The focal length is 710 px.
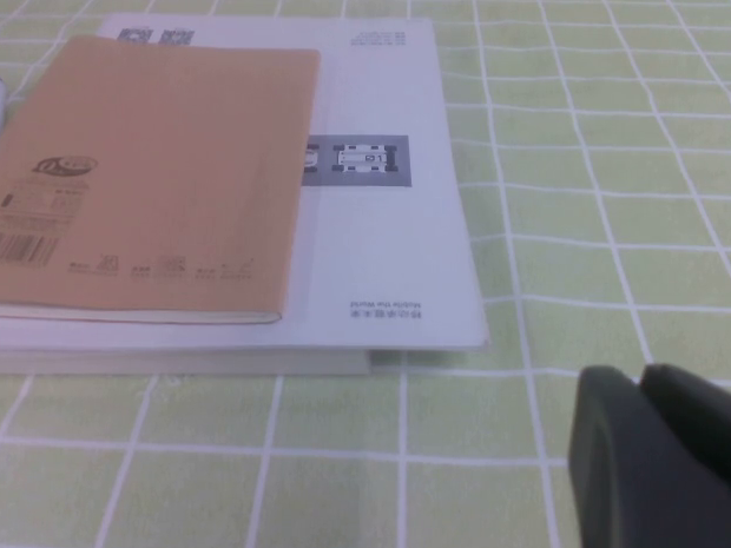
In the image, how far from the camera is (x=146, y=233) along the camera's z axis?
29.0 centimetres

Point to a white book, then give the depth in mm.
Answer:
(390,228), 308 mm

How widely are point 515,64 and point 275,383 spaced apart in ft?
0.951

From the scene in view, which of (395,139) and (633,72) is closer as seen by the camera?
(395,139)

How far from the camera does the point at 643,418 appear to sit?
0.300ft

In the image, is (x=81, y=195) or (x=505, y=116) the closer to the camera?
(x=81, y=195)

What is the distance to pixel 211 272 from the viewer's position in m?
0.276

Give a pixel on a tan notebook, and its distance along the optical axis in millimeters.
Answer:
(155, 178), 318 millimeters

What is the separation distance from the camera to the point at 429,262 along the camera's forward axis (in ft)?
0.958

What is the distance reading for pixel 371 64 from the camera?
417mm

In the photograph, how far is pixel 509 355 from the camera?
28.0cm

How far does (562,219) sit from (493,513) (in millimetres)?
161

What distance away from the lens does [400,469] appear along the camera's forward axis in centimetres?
24.3

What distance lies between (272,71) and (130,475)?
0.775ft

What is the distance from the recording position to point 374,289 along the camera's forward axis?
0.280 meters

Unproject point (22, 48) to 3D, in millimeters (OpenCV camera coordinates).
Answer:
(-229, -151, 480)

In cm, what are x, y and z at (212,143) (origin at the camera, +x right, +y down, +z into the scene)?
(-7.3, -6.2, 34.0)

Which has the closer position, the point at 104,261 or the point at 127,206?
the point at 104,261

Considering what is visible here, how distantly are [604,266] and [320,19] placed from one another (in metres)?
0.256
